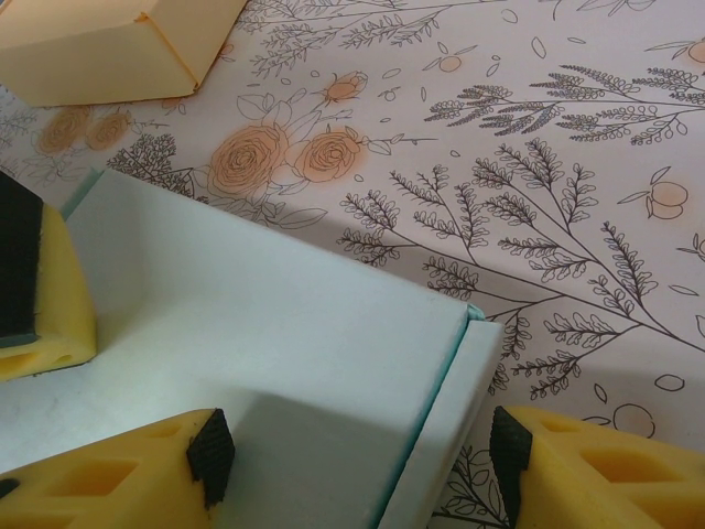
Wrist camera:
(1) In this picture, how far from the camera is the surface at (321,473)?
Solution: approximately 88 mm
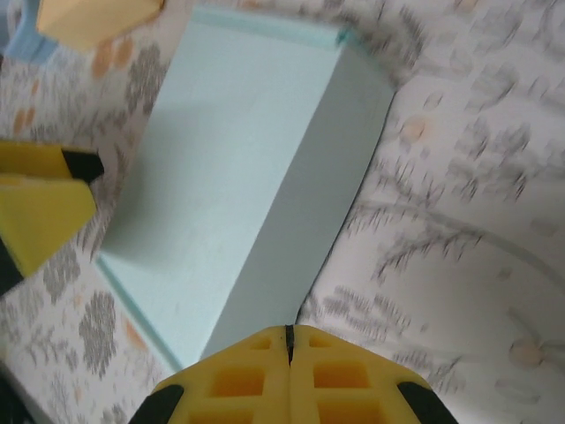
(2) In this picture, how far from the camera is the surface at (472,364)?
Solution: approximately 118 mm
